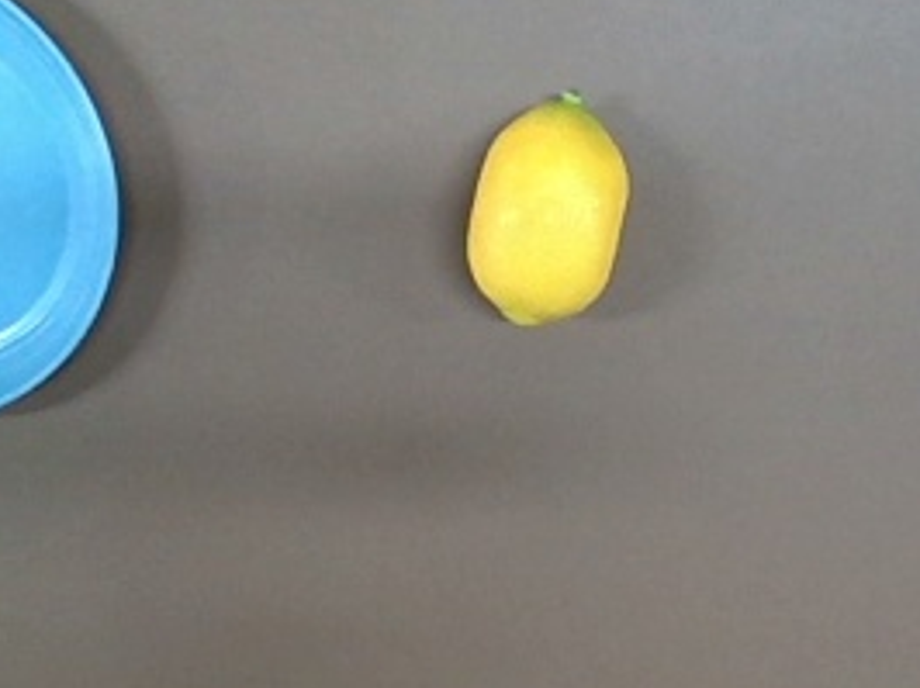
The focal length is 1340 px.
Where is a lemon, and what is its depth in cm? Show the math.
Pixel: (548, 212)
Opposite edges: (522, 324), (574, 98)
Size in pixels = √((574 - 522)² + (324 - 98)²) = 232 px
True size ≈ 9.1 cm
Distance from the camera = focal length × true size / size in pixels = 1340 × 9.1 / 232 = 52.6 cm
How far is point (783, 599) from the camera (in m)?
0.614
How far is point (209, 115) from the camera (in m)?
0.567
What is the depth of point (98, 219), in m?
0.561
